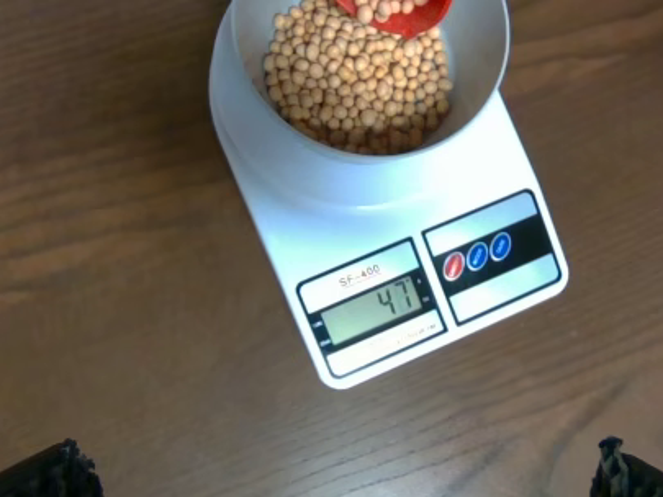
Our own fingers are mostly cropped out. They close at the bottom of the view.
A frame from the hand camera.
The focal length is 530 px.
<question>vertical offset, wrist-cam image, gripper line to the red scoop at (406, 25)
(Unit: cm) Tell me briefly.</question>
<answer>Estimate: 7.6 centimeters up.</answer>
<question>To get my fingers lined up with the red scoop at (406, 25), which way and how far do I move sideways? (Unit: cm) Tell me briefly.</question>
<answer>Looks like 2.5 centimeters to the right.</answer>
<question>With a tolerance of 2.2 centimeters, is the gripper pointed at the scale at (411, 239)? Yes or no?</question>
<answer>no</answer>
